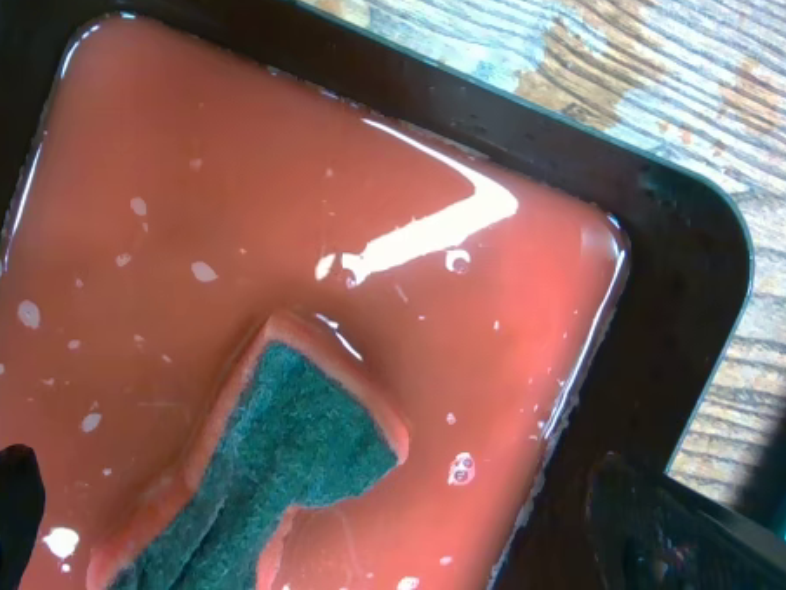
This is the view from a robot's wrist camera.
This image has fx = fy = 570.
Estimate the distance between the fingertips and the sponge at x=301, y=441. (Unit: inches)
Estimated at 1.8 in.
